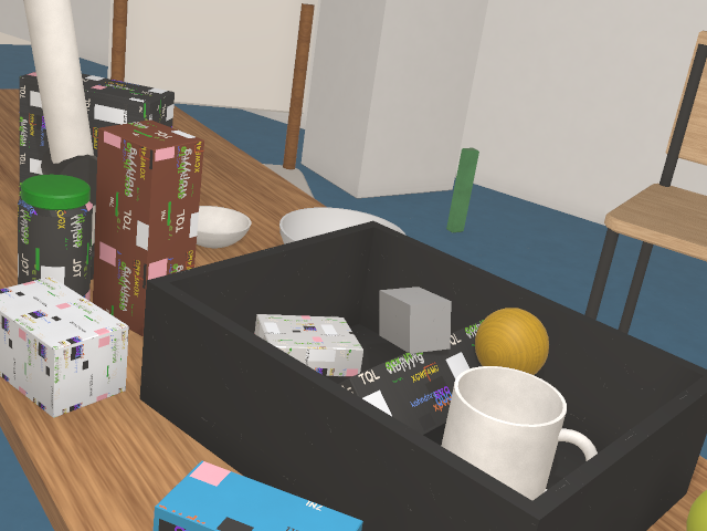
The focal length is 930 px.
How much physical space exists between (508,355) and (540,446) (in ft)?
0.351

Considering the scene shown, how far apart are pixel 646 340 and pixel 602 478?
2090 mm

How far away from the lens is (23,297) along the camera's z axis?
857 mm

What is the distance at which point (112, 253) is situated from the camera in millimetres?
956

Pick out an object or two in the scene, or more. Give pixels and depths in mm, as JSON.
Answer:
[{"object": "box", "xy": [144, 212], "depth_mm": 910}, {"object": "mug", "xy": [506, 441], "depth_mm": 707}, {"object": "bowl", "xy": [220, 225], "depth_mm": 1241}, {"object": "jar", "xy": [55, 231], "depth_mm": 904}]

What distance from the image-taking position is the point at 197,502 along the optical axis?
62.4 centimetres

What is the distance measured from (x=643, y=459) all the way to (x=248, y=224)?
656mm

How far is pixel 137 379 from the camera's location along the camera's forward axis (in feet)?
2.897

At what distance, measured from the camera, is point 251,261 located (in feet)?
2.879

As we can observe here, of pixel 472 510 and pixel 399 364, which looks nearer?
pixel 472 510

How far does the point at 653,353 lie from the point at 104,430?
480mm

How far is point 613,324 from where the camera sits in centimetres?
268.8

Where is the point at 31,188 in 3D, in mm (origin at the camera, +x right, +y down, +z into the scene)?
(-311, -74, 902)

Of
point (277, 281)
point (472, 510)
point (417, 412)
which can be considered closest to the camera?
point (472, 510)

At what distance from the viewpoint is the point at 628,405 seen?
2.764 feet

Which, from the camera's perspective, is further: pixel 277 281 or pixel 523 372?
pixel 277 281

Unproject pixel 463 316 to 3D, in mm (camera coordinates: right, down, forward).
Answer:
(111, 52, 948)

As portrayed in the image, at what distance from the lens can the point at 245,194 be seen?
55.08 inches
